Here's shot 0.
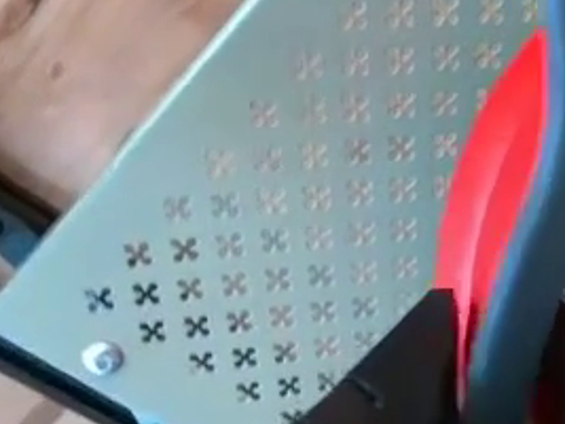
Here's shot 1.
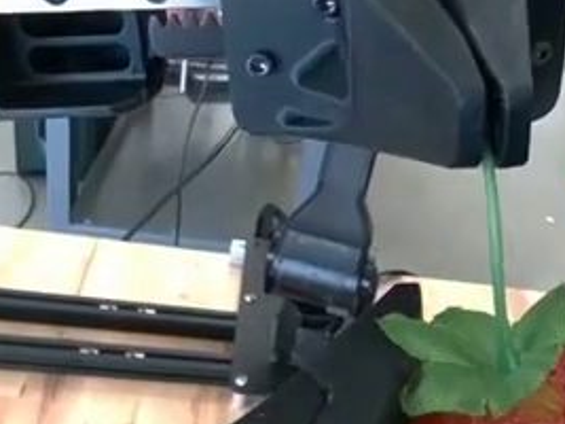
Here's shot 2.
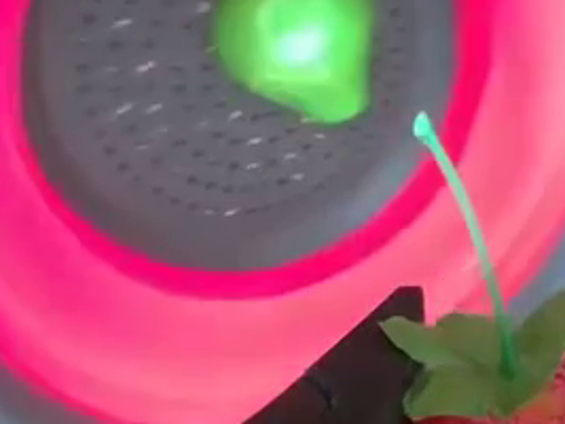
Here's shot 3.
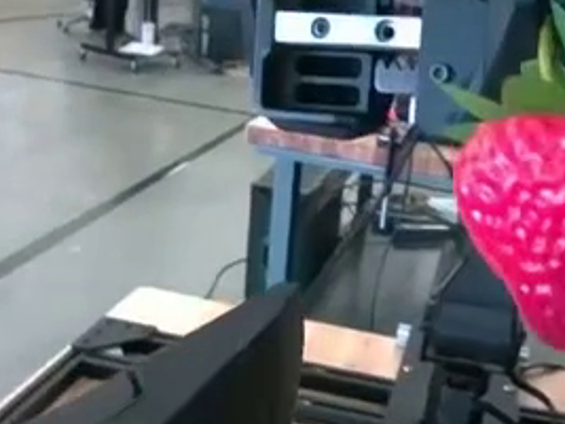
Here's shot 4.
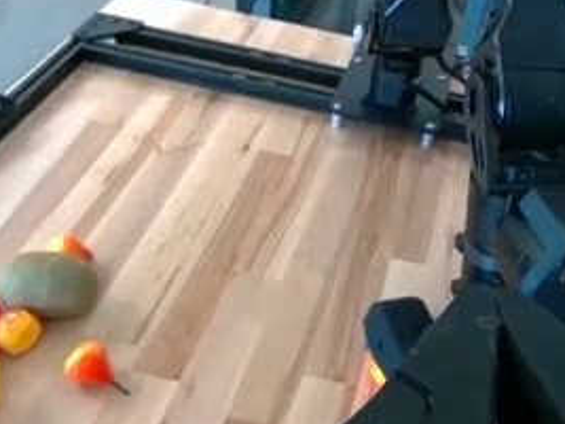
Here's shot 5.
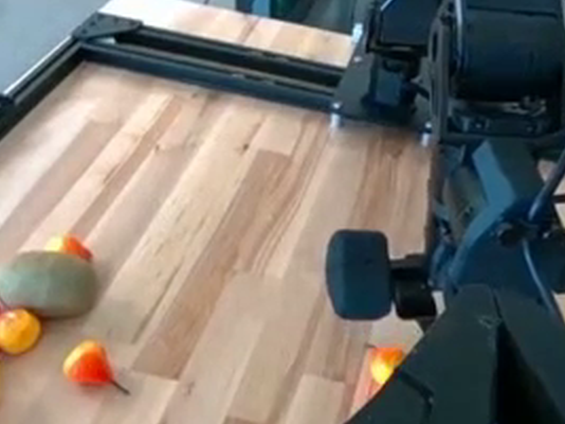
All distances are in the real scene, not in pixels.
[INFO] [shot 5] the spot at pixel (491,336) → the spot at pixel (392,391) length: 1.9 cm.
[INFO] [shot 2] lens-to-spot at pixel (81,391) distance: 18.0 cm.
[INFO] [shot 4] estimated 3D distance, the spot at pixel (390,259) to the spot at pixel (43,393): 29.9 cm.
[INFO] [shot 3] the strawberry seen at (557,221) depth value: 9.2 cm.
